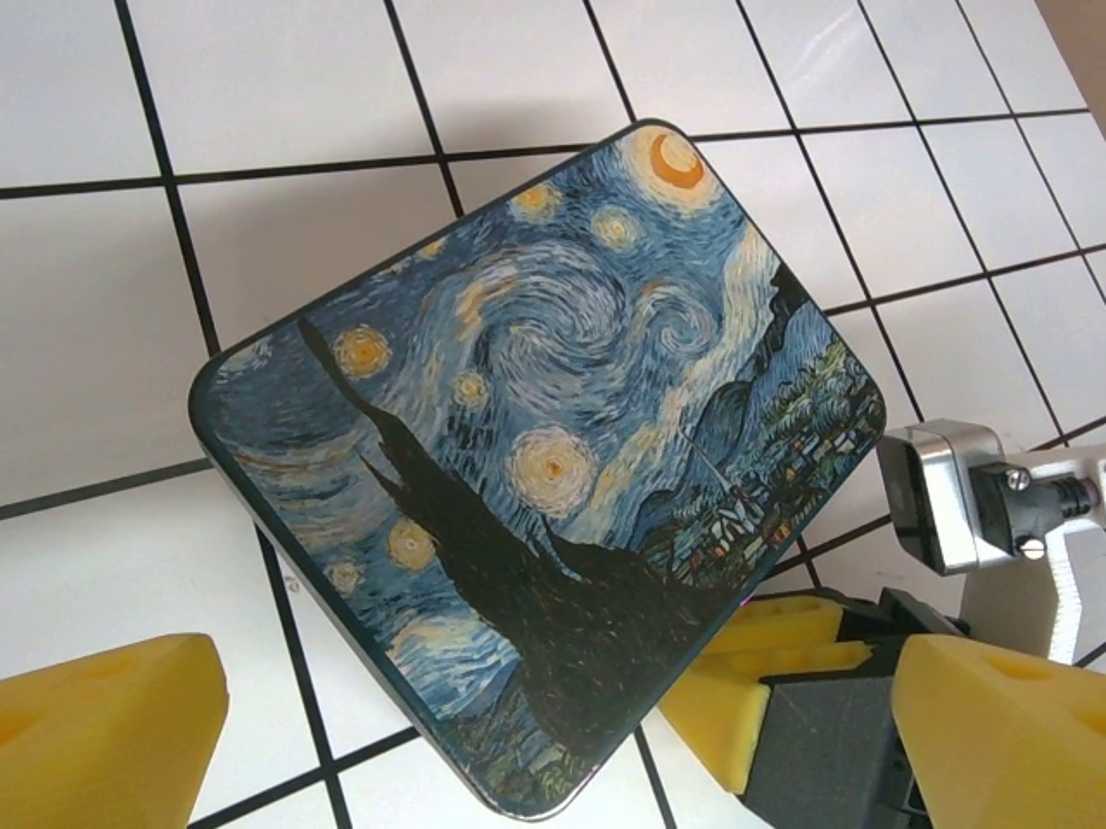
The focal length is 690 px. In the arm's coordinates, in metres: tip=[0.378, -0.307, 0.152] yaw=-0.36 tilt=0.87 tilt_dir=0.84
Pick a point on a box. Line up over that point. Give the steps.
Box: at (538, 449)
Spot straight below the gripper: (442, 662)
Offset right in the image ≈ 0.022 m
Offset up in the image ≈ 0.051 m
Image right, in the arm's axes = (cos(yaw), sin(yaw)) = (cos(-0.36), sin(-0.36)) = (0.936, -0.352)
Image up, in the arm's axes = (-sin(yaw), cos(yaw)) = (0.352, 0.936)
Move = offset right · image right + offset up · image up = 0.022 · (0.936, -0.352) + 0.051 · (0.352, 0.936) = (0.039, 0.040) m
Target = tip + move = (0.378, -0.307) + (0.039, 0.040) = (0.417, -0.267) m
Length of the move = √(0.039² + 0.040²) = 0.056 m
Lined up before the move (within 0.02 m)? 0.056 ≥ 0.02, so no
